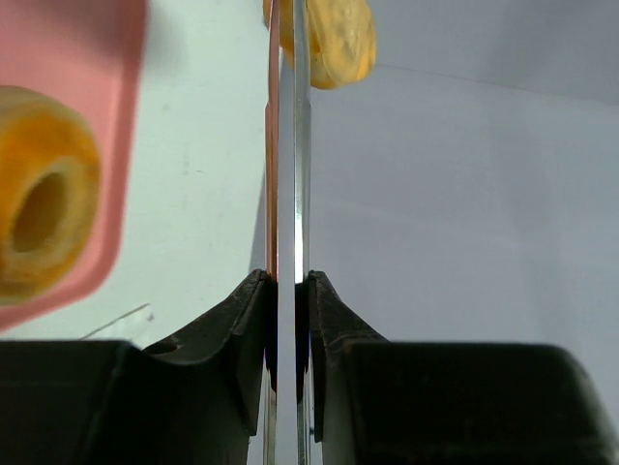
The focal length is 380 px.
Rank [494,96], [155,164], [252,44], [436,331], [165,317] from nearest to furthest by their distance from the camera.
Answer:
[155,164]
[165,317]
[252,44]
[494,96]
[436,331]

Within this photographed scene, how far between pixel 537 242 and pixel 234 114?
21.36 inches

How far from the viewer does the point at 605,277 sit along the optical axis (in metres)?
0.63

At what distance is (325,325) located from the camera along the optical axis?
9.0cm

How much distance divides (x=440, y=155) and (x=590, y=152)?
0.23 meters

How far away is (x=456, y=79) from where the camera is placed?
62.6cm

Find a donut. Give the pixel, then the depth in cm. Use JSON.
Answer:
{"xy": [40, 194], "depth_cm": 17.8}

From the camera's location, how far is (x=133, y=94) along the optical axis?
0.27 m

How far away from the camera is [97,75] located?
231mm

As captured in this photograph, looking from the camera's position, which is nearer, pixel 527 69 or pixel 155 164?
pixel 155 164

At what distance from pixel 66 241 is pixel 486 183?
0.64m

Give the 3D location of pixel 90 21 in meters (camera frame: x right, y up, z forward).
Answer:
(-0.123, 0.124, 0.218)

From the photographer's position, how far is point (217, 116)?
1.380 ft

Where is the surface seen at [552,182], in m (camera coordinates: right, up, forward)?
(0.417, 0.089, 0.625)

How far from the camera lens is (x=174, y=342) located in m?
0.08

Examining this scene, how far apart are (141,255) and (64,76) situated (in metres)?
0.16

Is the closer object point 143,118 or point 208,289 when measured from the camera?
point 143,118

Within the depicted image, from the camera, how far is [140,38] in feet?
0.86
